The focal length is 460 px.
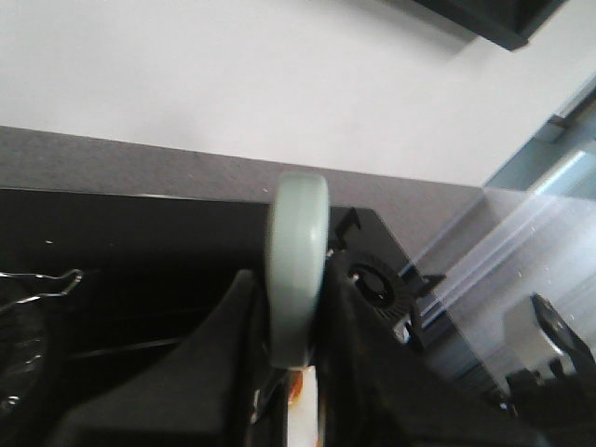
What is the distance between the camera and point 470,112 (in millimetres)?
861

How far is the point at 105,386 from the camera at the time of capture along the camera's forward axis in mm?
355

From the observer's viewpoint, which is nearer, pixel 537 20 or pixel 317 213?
pixel 317 213

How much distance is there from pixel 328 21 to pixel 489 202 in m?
0.683

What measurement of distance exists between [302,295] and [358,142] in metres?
0.698

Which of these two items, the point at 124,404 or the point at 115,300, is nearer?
the point at 124,404

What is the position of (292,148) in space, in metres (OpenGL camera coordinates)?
(-0.010, 0.087, -0.728)

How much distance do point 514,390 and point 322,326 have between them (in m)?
0.259

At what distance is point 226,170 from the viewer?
0.651 m

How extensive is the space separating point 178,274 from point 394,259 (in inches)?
13.62

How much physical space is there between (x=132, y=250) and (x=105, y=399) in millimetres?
426

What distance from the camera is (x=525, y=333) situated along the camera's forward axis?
28.2cm

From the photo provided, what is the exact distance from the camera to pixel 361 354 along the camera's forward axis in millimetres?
80

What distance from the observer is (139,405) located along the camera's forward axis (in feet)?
0.198

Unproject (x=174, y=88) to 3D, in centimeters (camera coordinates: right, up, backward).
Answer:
(-14.9, 13.8, -55.1)

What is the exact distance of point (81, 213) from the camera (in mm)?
466

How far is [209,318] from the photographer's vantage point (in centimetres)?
9.6

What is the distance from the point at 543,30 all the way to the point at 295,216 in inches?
32.73

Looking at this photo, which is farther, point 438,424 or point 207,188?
point 207,188

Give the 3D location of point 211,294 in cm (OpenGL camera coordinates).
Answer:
(-8.9, -9.4, -46.6)

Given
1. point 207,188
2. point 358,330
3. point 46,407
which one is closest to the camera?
point 358,330

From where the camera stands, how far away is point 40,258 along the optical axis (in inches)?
15.96

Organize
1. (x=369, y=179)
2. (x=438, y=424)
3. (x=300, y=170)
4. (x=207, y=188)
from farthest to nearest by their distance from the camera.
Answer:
1. (x=369, y=179)
2. (x=300, y=170)
3. (x=207, y=188)
4. (x=438, y=424)
